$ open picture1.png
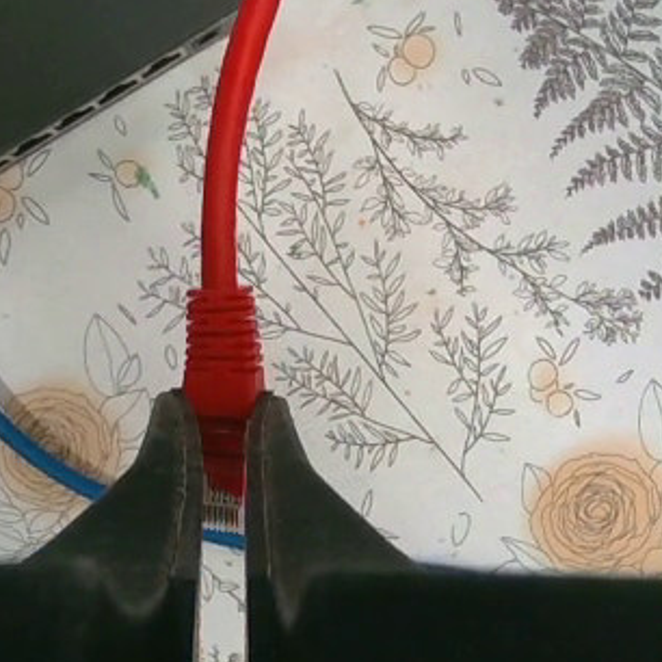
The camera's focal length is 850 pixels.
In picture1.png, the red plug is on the left.
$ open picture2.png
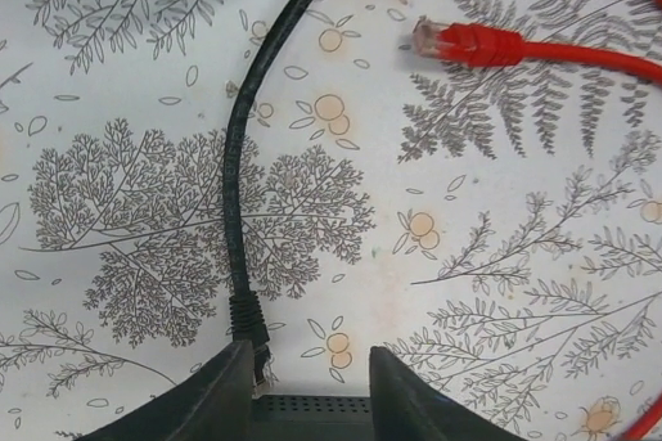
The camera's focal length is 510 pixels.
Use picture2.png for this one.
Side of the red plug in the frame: right.
